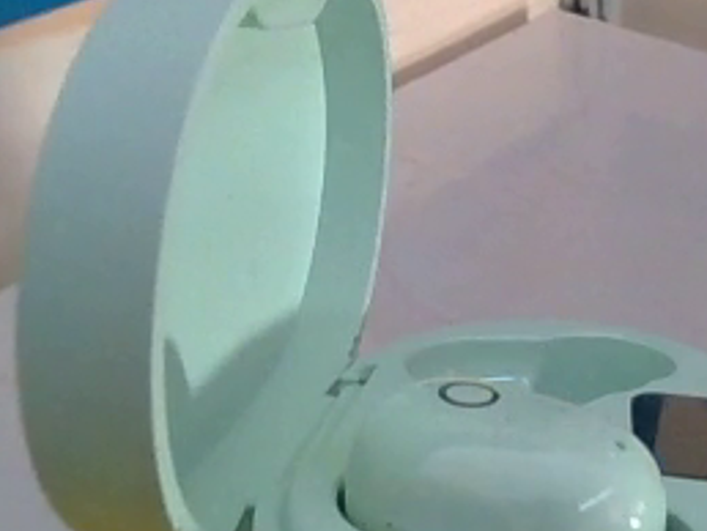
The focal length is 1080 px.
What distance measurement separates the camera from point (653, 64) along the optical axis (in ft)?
2.435

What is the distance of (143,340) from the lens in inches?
2.29

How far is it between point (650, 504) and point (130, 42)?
0.136 ft

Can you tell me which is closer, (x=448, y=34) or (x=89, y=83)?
(x=89, y=83)

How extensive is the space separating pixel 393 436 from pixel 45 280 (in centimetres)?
2.4

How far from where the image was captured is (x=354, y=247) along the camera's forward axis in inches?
4.19

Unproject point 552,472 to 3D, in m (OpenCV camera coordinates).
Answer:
(0.012, 0.012, 0.066)

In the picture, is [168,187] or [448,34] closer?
[168,187]

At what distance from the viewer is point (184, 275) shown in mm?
83

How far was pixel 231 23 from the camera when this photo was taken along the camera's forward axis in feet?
0.206

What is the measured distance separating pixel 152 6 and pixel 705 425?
0.168 ft

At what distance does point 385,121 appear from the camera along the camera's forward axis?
103mm

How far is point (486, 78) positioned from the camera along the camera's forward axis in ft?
2.474

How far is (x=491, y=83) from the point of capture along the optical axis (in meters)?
0.745

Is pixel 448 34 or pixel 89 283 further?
pixel 448 34

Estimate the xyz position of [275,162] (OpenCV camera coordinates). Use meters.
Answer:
(-0.007, -0.009, 0.096)

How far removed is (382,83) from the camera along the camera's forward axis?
0.100 meters

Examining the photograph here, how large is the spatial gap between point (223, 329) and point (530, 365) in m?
0.028

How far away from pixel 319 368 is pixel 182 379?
1.9 cm

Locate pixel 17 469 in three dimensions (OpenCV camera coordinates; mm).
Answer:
(-139, 84, 494)

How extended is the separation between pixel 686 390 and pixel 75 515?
4.8 centimetres
